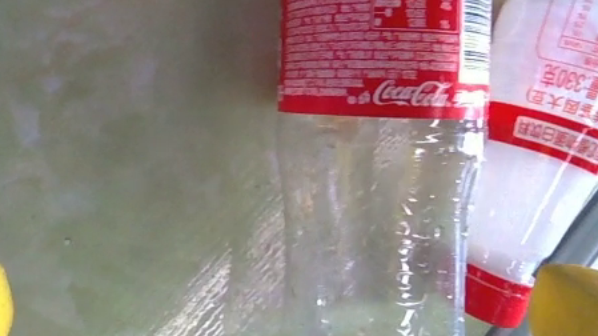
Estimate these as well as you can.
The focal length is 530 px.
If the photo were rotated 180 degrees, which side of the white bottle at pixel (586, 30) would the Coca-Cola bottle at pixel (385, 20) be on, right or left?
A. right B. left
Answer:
A
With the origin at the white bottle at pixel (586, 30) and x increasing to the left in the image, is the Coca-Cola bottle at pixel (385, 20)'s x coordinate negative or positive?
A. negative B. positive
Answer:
B
